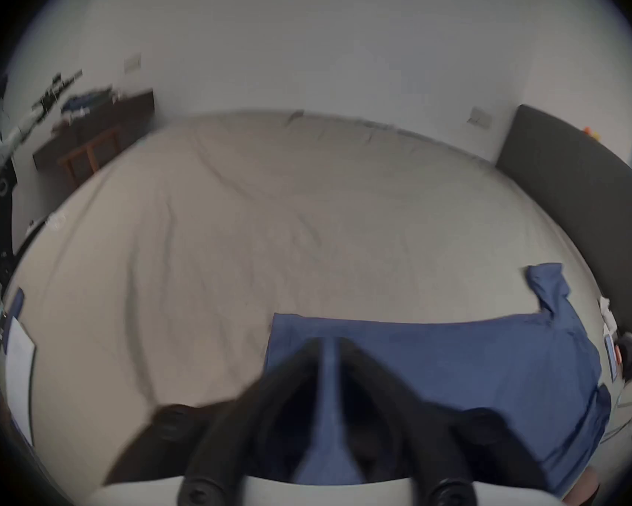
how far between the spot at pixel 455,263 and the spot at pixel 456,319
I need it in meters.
approx 0.108 meters
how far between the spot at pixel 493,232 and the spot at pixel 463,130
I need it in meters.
approx 0.972 meters
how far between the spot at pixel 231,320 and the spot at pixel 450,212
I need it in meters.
approx 0.466 meters
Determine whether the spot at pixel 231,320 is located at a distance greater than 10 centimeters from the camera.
yes
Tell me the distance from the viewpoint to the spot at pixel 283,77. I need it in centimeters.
The depth is 81.3 centimeters.
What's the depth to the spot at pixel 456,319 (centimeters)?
Maybe 22.0 centimeters.
